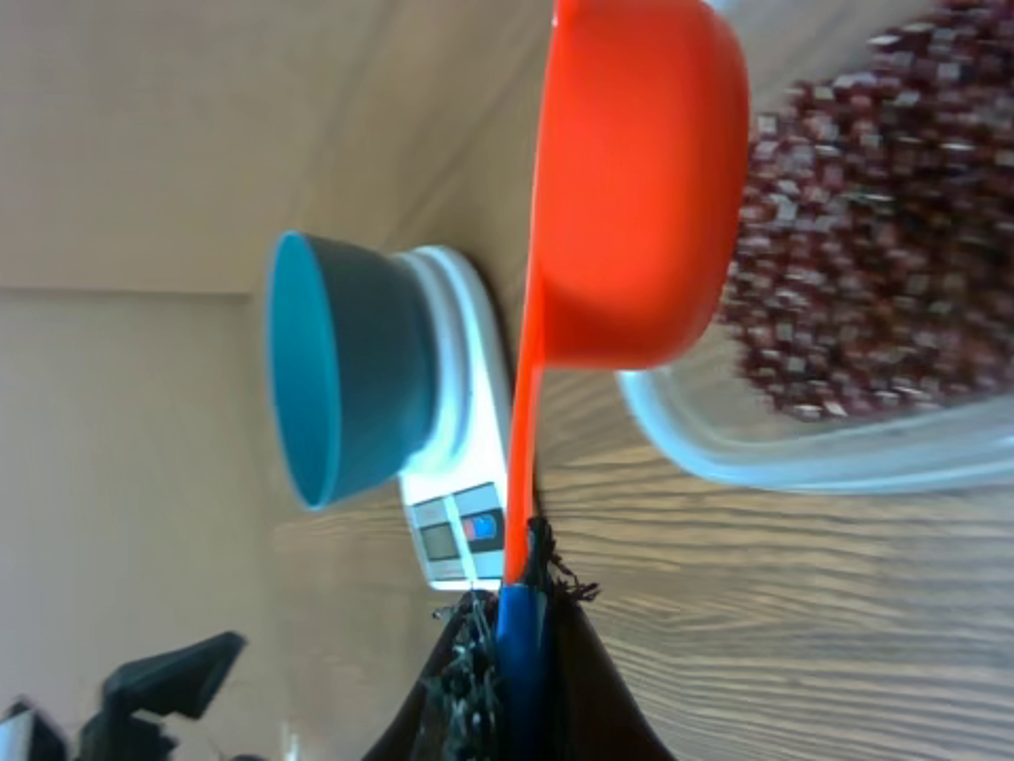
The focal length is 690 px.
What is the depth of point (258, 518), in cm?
109.6
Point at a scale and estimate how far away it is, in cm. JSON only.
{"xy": [453, 476], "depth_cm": 42.4}
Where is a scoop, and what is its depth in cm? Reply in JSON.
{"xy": [641, 144], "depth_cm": 9.5}
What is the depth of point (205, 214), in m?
0.825
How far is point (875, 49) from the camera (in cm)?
16.8
